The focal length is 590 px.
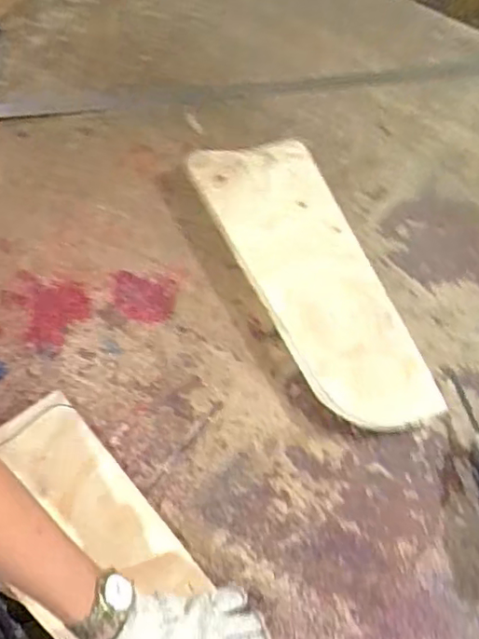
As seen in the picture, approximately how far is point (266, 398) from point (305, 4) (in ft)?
2.225

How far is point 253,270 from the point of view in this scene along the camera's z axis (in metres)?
0.718

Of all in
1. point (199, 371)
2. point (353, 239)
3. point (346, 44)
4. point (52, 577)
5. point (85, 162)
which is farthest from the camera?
point (346, 44)

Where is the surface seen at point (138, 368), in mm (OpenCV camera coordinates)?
(-118, 58, 678)

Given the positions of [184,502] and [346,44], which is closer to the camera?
[184,502]

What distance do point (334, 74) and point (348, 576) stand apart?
71.1 cm

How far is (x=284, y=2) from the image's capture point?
1.016m

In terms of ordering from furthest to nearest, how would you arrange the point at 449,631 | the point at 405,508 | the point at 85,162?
the point at 85,162 > the point at 405,508 > the point at 449,631

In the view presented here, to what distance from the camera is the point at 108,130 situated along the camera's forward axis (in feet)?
2.871

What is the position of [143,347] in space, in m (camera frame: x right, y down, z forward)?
(-0.114, 0.035, 0.694)

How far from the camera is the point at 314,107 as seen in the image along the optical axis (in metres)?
0.898

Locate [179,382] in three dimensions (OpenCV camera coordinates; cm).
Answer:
(-6.9, 7.3, 67.1)

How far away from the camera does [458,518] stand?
603mm

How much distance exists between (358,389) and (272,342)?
4.68 inches

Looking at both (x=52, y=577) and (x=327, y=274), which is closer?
(x=52, y=577)

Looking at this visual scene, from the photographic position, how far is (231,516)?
0.591 m

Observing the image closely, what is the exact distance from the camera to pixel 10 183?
0.824m

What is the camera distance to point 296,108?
89.6 cm

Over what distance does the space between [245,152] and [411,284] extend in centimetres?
27.3

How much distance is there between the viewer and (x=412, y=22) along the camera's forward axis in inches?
38.51

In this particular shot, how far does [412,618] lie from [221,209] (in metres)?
0.516

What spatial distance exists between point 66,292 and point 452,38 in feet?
2.253

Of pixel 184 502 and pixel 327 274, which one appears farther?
pixel 327 274
